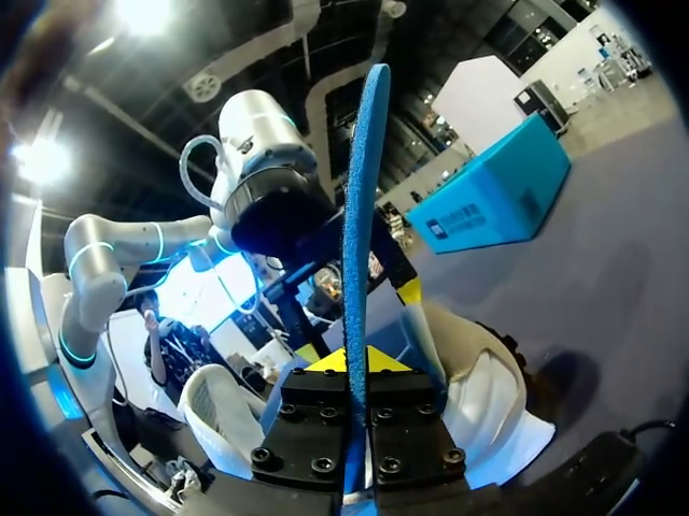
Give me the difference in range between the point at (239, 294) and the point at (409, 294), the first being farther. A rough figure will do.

approximately 1.5 m

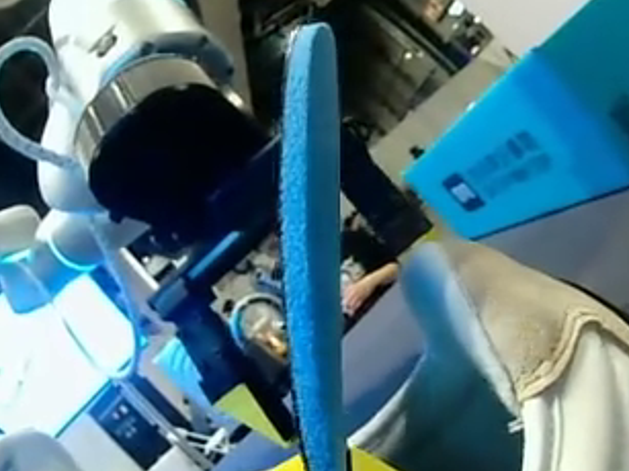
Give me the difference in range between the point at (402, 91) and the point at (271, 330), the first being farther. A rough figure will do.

approximately 4.4 m

